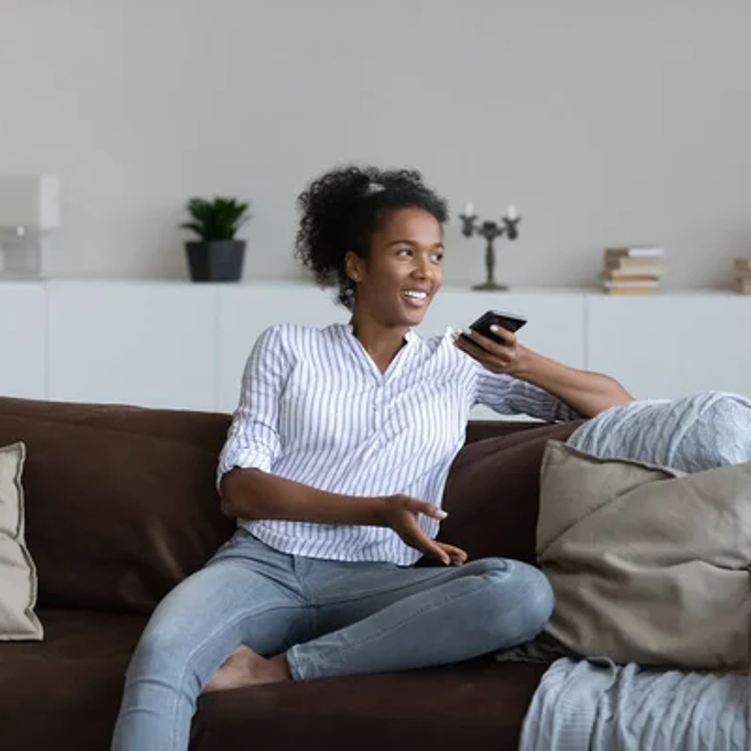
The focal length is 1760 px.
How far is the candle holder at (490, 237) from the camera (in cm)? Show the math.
Opposite edges: (472, 206), (472, 289)
True size ≈ 26.6 cm
Size in the image = 289 - 206 = 83 px
Depth = focal length × true size / size in the image = 1760 × 26.6 / 83 = 564.0 cm
